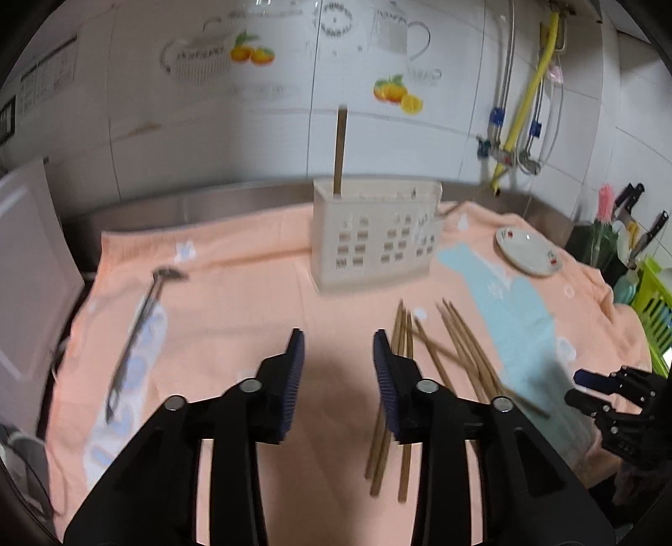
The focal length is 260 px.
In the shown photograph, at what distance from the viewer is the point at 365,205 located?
27.7 cm

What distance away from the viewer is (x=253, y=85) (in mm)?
284

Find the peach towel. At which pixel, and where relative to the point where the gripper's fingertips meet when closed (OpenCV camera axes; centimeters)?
[252,319], offset (-10.5, 2.4, 16.9)

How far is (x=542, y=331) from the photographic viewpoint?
31.8 centimetres

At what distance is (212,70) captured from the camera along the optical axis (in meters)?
0.247

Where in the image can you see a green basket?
(655, 311)

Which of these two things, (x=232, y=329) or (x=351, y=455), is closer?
(x=351, y=455)

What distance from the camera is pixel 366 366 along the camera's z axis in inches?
10.52

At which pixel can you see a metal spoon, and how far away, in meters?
[139,328], 0.245 meters

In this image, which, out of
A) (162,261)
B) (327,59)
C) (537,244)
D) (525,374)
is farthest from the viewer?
(537,244)

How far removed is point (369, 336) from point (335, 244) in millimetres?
116

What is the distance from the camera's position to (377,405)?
231 millimetres

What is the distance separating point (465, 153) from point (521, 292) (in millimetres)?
305

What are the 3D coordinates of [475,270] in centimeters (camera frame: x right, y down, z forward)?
(25.6, -0.2, 43.6)

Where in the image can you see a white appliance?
[30,273]

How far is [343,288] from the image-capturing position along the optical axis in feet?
1.147

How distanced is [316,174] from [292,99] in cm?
13.2

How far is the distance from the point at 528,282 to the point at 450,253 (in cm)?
18.5

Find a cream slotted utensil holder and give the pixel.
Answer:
[374,235]

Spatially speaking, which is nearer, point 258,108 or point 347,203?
point 347,203

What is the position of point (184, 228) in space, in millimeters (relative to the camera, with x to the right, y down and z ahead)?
(-243, -68, 352)

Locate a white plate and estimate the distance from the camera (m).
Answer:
(528,251), 0.502 m

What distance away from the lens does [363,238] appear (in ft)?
1.005
